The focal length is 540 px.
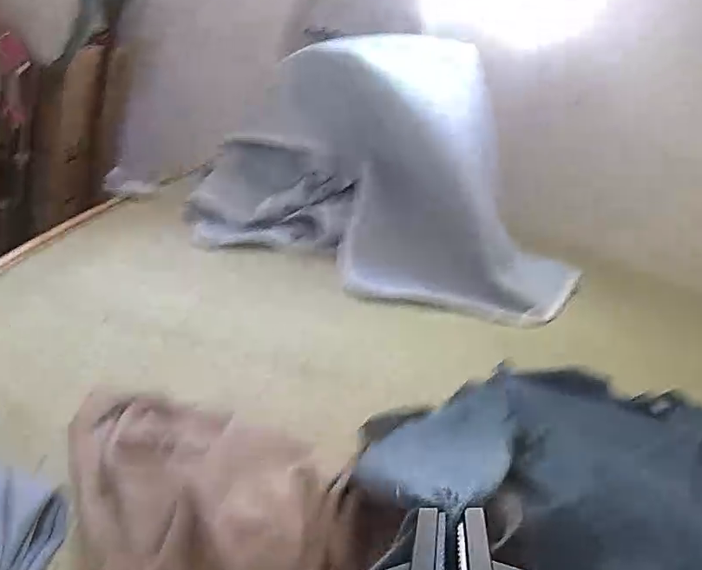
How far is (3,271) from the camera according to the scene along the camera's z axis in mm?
660

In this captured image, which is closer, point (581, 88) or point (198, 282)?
point (198, 282)

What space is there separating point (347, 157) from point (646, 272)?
2.982ft

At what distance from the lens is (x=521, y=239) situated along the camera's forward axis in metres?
1.301

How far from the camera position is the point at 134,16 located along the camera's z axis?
4.183 ft

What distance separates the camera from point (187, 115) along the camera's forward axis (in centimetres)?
135.1

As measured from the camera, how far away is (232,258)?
0.823 meters

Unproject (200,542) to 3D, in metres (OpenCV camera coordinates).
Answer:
(-0.086, 0.132, 0.255)

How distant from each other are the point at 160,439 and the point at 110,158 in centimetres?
121.4

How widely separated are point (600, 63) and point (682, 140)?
30.7 cm

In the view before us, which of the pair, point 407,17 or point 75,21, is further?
point 407,17

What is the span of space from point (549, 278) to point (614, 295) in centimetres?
18.6

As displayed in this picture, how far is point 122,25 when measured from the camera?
1.283m

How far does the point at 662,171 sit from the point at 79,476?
4.726ft

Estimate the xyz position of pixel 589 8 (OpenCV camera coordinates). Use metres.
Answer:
(0.561, -0.745, 1.146)

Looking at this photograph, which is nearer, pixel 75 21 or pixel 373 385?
pixel 373 385

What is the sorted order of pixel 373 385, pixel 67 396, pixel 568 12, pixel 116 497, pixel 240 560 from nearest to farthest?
1. pixel 240 560
2. pixel 116 497
3. pixel 67 396
4. pixel 373 385
5. pixel 568 12

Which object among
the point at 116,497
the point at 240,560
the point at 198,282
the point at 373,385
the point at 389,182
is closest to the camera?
the point at 240,560

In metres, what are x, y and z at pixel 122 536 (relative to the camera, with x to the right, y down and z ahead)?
(-0.142, 0.139, 0.271)

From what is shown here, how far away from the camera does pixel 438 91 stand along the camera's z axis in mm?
989

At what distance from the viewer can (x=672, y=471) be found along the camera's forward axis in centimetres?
47.5

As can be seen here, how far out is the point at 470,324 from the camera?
2.486ft

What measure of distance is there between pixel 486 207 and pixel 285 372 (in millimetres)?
535
